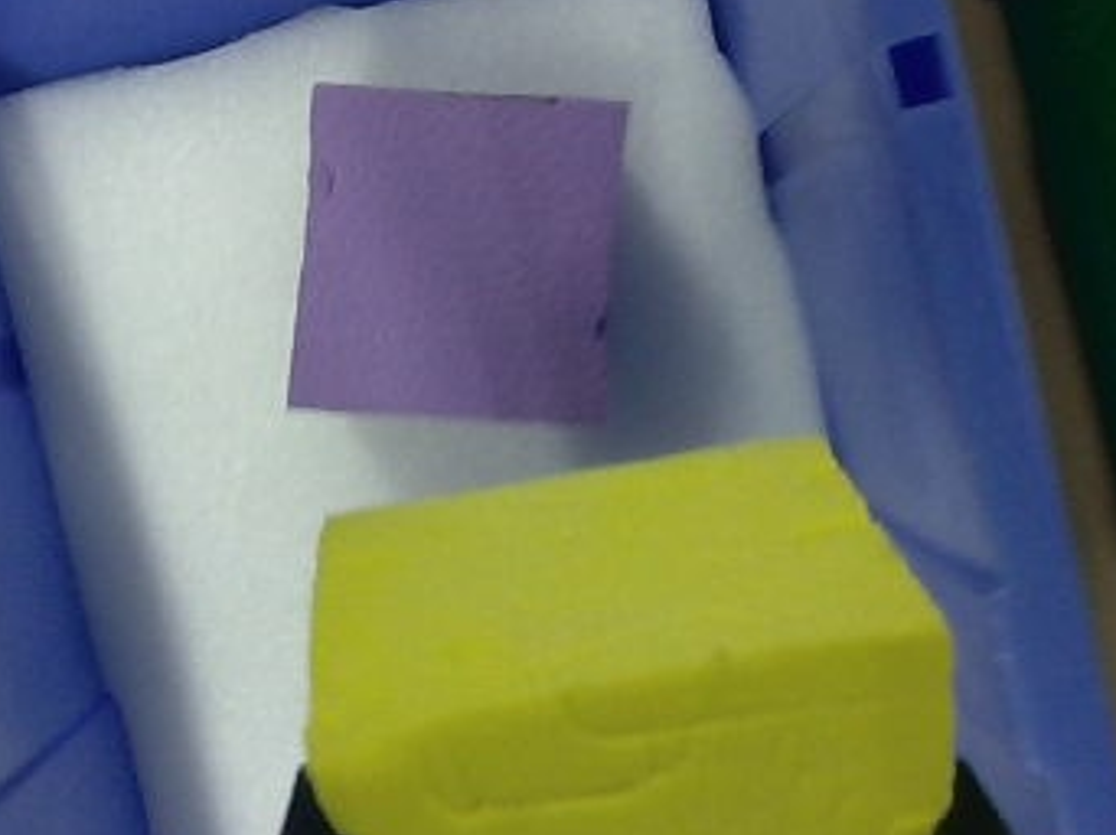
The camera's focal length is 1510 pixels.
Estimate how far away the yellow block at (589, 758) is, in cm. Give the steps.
True size ≈ 5.7 cm
Opposite edges: (308, 758), (951, 758)
Size in the image = 951 - 308 = 643 px
Distance from the camera = focal length × true size / size in the image = 1510 × 5.7 / 643 = 13.4 cm
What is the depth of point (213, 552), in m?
0.362
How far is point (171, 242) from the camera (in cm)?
36.4
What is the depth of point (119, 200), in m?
0.364
